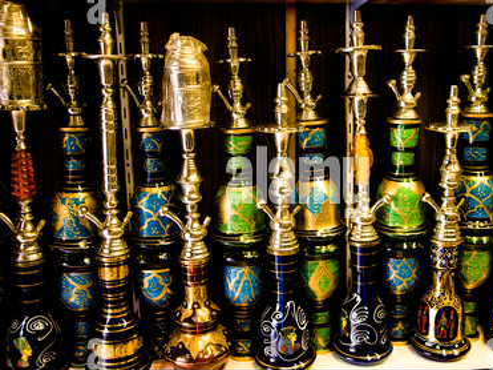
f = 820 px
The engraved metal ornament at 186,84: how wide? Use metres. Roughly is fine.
0.11 metres
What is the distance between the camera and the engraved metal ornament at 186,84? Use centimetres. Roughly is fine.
184 centimetres
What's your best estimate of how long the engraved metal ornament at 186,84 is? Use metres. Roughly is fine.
0.20 metres
